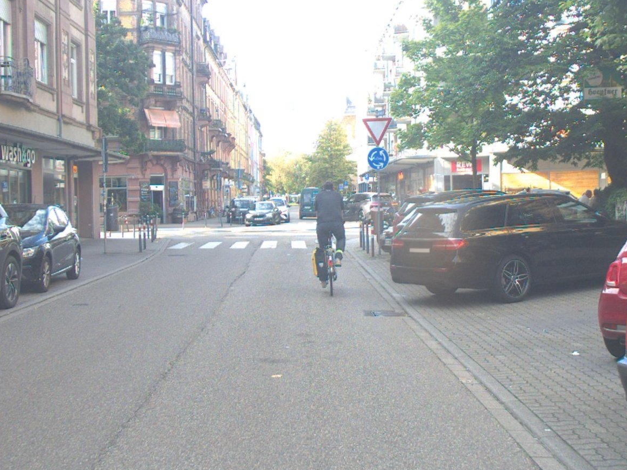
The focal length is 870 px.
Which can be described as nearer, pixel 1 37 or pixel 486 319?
pixel 486 319

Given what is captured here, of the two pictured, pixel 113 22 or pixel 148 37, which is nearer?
pixel 113 22

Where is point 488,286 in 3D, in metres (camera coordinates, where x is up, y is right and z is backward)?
(-0.70, 2.50, -12.38)

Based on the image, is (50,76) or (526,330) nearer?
(526,330)

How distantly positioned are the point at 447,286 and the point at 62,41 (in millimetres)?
21707

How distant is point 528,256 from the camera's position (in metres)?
12.8

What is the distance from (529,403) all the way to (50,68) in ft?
84.5

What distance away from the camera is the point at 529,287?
12561mm

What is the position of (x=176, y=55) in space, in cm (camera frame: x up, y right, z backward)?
(1140, -911, -5754)

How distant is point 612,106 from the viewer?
2113 centimetres

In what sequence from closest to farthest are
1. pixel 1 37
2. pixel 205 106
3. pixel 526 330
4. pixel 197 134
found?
pixel 526 330 → pixel 1 37 → pixel 197 134 → pixel 205 106

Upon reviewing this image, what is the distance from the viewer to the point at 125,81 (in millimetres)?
50227

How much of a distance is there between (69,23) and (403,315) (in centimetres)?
2261

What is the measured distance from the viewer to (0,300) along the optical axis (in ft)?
40.2

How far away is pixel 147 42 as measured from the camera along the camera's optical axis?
184 ft

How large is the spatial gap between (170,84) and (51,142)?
33.5 meters

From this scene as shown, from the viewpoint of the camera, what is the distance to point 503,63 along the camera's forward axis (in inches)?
860

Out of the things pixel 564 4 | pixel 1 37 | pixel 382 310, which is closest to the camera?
pixel 382 310

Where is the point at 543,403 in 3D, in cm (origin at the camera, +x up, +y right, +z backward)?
(-120, 172, -651)

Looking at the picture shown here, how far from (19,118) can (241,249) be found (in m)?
7.54

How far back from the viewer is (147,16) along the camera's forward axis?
5713 centimetres

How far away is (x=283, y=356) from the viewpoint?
872cm

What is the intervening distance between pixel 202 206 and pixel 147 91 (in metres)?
22.1
